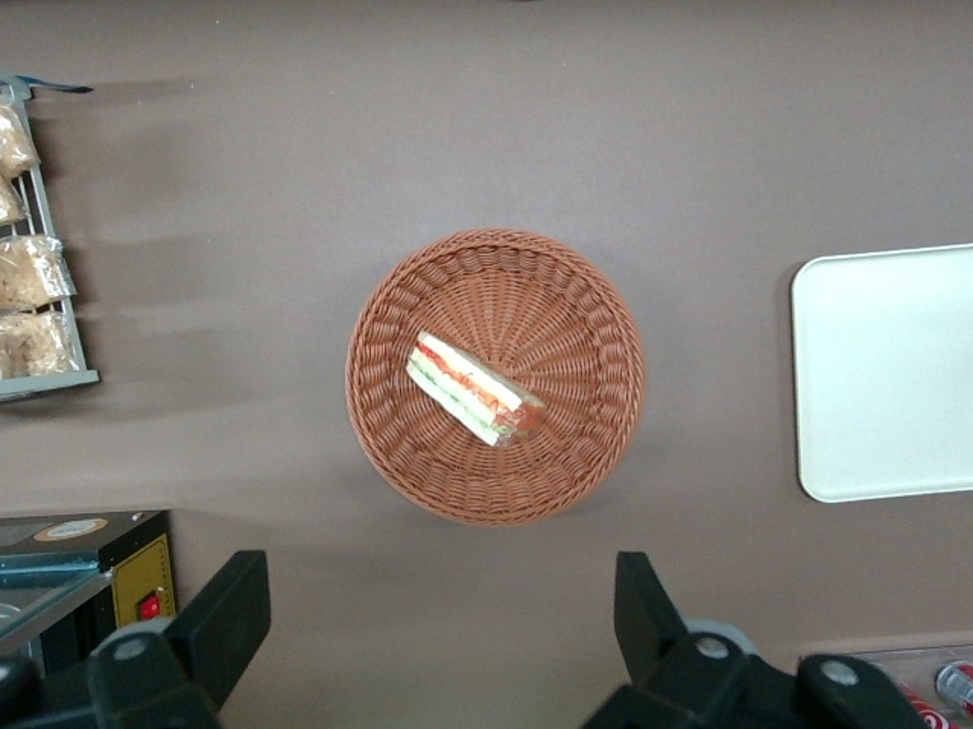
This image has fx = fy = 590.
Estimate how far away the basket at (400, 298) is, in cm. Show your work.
True size ~ 29.2 cm
Edges: (345, 377), (643, 377)
Apparent size = 643 - 345 = 298 px
Distance = focal length * true size / apparent size = 590 * 29.2 / 298 = 57.8 cm
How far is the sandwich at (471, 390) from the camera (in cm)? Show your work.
True size ~ 5.3 cm
Edges: (455, 417), (486, 368)
Apparent size = sqrt((486 - 455)**2 + (417 - 368)**2) = 58 px
Distance = focal length * true size / apparent size = 590 * 5.3 / 58 = 53.9 cm
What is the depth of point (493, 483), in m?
0.621
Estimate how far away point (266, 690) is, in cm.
66.4
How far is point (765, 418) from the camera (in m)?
0.637
